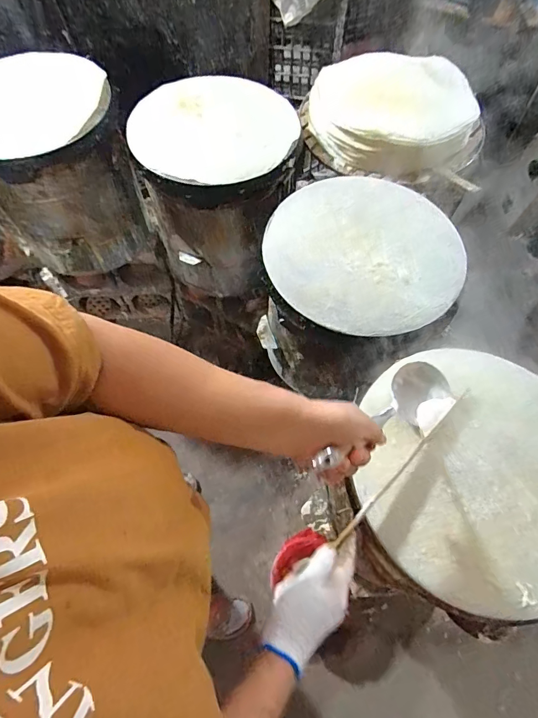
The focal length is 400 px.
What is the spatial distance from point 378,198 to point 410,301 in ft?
0.666

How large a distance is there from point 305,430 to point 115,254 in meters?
0.936

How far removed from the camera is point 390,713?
96.6 cm

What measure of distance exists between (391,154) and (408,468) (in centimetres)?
58.1

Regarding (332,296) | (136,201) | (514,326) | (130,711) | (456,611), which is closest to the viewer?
(130,711)

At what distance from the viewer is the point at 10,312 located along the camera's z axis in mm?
236

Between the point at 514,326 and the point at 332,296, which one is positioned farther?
the point at 514,326

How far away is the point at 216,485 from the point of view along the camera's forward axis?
1260 millimetres

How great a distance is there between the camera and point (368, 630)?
1085mm

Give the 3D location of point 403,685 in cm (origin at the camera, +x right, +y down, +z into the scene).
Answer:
(34.0, 82.4, 99.8)

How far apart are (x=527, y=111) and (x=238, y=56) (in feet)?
2.897

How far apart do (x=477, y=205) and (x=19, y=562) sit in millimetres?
1556

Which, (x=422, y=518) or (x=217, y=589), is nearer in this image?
(x=422, y=518)

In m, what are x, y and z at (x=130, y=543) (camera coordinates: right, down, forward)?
(-0.085, 0.112, 0.241)

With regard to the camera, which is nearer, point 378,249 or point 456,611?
point 456,611

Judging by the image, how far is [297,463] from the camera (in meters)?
1.267

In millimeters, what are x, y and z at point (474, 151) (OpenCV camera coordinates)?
(414, -418, 797)

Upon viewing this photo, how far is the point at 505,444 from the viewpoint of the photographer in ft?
1.811

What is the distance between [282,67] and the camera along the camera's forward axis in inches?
46.60

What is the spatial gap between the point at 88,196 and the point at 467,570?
1020 millimetres

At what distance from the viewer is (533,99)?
3.842 ft

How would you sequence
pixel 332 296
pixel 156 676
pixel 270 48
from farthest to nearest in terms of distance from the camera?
1. pixel 270 48
2. pixel 332 296
3. pixel 156 676

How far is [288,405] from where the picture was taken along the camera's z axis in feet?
1.169
